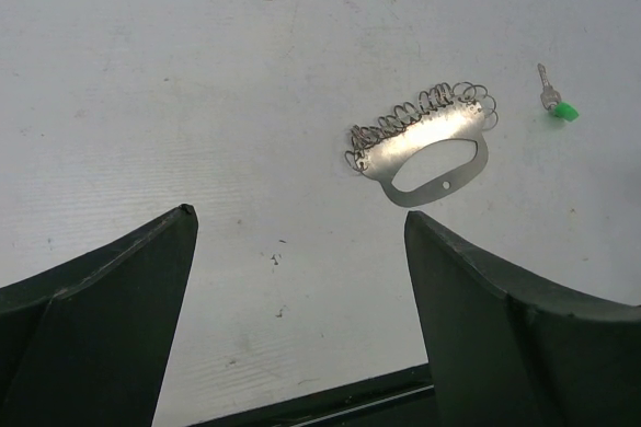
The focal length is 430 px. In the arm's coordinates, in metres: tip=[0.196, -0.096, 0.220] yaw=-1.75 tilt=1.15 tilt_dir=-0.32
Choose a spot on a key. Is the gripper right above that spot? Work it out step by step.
Key: at (556, 101)
Where the gripper would land: (233, 250)
Gap right in the picture ≈ 0.340 m
Gap up in the picture ≈ 0.167 m
Picture right, in the arm's axes = (cos(yaw), sin(yaw)) = (cos(-1.75), sin(-1.75)) = (-0.178, -0.984)
Picture up, in the arm's axes = (-sin(yaw), cos(yaw)) = (0.984, -0.178)
Move = gap right · picture right + gap up · picture up = 0.340 · (-0.178, -0.984) + 0.167 · (0.984, -0.178) = (0.104, -0.364) m
New position = tip + move = (0.196, -0.096) + (0.104, -0.364) = (0.300, -0.460) m
Length of the move = √(0.104² + (-0.364)²) = 0.379 m
Lined up (within 0.02 m)? 0.379 ≥ 0.02, so no
